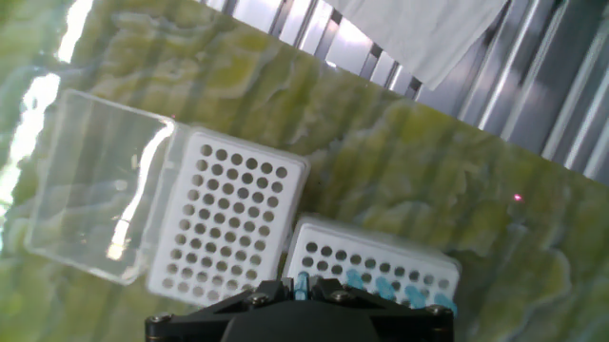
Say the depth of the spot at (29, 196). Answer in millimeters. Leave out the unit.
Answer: 332
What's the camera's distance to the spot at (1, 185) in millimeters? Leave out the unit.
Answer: 331
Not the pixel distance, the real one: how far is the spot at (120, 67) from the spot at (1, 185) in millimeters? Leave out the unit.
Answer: 129
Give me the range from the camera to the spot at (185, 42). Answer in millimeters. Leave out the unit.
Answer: 329
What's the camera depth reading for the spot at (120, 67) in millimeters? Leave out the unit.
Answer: 328
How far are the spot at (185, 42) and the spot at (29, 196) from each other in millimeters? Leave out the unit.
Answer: 168
